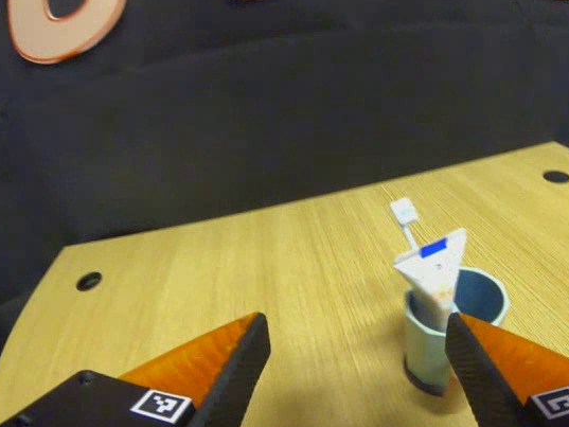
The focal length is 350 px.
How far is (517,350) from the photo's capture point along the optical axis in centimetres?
8.8

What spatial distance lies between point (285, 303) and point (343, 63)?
1.154 ft

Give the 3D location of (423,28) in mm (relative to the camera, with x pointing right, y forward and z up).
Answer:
(176, 359, 280)

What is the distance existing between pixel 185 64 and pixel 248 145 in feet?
0.509

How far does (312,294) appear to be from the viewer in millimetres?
410

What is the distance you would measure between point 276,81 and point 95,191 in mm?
346

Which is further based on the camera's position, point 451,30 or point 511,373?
point 451,30

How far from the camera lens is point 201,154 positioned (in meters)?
0.468

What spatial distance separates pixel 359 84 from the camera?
41.1 cm

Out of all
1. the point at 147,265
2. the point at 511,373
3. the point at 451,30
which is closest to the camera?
the point at 511,373

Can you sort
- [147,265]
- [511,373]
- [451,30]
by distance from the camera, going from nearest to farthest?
[511,373]
[451,30]
[147,265]

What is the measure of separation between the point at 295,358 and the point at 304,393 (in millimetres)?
49

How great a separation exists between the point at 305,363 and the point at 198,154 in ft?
1.107

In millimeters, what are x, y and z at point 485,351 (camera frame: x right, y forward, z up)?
(66, 94, -57)

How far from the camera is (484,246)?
394 millimetres

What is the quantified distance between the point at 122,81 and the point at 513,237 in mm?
589

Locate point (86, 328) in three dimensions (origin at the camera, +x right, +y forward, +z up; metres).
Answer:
(-0.299, 0.412, -0.196)

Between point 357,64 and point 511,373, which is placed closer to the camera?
point 511,373

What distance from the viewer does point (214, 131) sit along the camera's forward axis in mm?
446

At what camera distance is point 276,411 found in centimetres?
27.4

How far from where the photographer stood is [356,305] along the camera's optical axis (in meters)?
0.374

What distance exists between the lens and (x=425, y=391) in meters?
0.254
